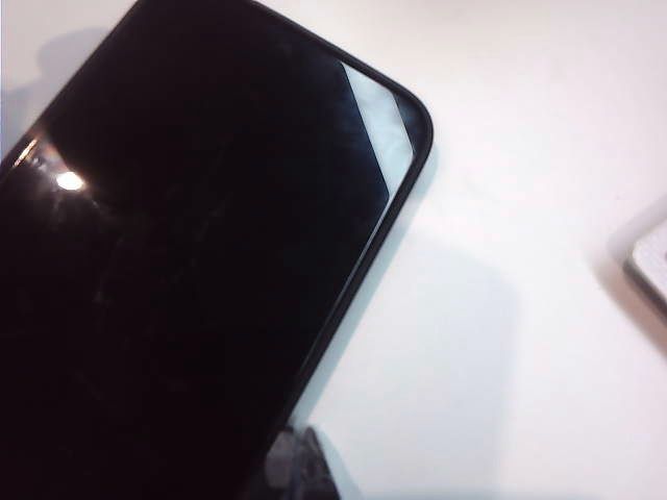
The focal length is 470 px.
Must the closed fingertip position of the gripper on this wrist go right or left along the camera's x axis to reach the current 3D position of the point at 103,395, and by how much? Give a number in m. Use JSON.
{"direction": "left", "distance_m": 0.042}

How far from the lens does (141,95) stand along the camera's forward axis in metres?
0.126

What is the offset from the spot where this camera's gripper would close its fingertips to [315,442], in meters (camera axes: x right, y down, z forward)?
(0.004, 0.003, 0.003)

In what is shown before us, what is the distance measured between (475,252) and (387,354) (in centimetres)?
3.3

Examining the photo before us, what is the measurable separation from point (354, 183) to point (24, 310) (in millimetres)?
83

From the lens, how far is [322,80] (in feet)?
0.409

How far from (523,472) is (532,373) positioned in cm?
2.1

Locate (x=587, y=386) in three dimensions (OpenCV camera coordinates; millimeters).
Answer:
(55, 31, 105)

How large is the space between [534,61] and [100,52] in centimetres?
11.8

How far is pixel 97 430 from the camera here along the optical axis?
0.102m

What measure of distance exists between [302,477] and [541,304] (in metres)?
0.066

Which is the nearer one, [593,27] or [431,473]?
[431,473]

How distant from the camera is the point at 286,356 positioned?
104mm

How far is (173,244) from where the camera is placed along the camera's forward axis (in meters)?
0.111

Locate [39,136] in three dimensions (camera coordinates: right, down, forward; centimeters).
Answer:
(-7.8, -2.9, 12.4)

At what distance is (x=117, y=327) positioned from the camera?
10.8cm

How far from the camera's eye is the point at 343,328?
113mm

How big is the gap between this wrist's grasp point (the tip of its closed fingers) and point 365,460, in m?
0.019

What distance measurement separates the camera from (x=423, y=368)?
0.109 m

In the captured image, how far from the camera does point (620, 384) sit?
0.105 m

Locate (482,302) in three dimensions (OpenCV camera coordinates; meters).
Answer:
(0.034, 0.013, 0.113)

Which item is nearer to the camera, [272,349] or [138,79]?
[272,349]

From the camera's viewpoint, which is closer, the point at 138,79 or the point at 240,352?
the point at 240,352

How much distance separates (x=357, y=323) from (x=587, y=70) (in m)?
0.093
